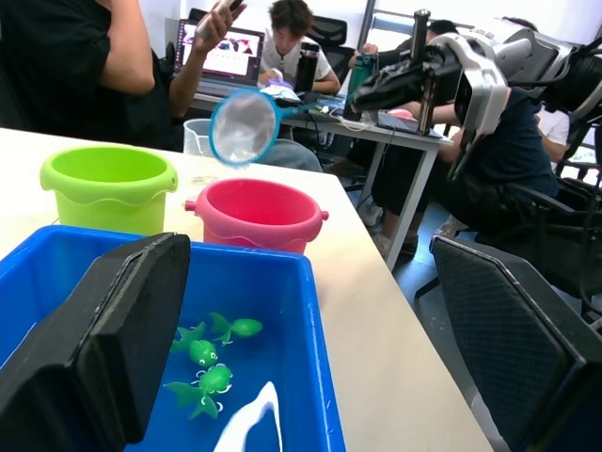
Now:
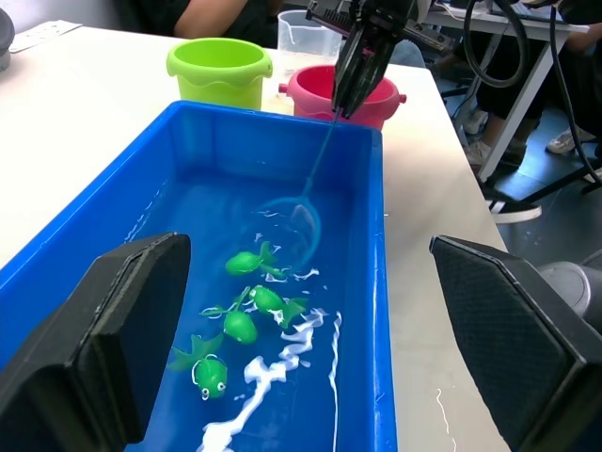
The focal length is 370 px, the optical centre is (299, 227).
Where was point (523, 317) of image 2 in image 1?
on the gripper
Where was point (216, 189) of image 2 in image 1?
hidden
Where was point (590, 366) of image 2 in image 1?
on the gripper
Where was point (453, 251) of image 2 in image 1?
on the gripper
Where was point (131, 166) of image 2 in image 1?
out of view
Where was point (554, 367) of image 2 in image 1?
on the gripper
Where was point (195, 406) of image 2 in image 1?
out of view
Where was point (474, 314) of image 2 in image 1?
on the gripper
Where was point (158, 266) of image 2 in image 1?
on the gripper
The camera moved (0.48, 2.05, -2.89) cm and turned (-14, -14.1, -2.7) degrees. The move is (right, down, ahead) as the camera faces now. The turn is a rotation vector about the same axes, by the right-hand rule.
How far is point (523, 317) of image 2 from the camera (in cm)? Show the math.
In image 1: it moves with the camera, so can't triangulate
Depth ≈ 6.3 cm
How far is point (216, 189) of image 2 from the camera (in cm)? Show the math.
In image 1: hidden, so can't triangulate
Depth ≈ 33.7 cm
